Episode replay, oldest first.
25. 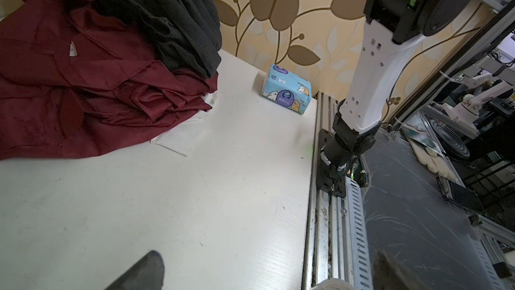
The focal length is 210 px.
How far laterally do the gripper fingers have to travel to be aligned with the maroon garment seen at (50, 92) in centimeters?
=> Left: 34.8 centimetres
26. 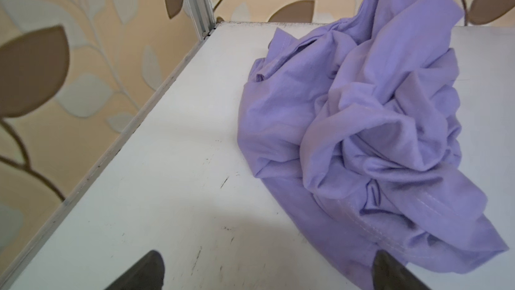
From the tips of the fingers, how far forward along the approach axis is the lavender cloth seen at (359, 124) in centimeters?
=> 6.1 centimetres
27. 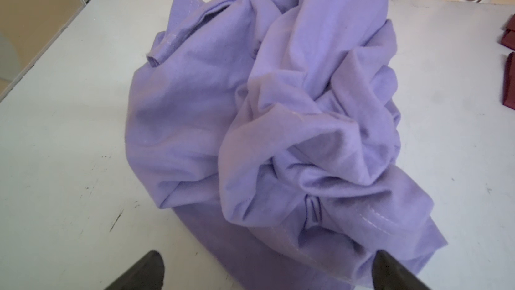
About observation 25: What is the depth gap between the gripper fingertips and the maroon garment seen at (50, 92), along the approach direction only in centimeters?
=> 28.0 centimetres
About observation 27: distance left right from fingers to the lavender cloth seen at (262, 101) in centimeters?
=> Left: 0.2 centimetres
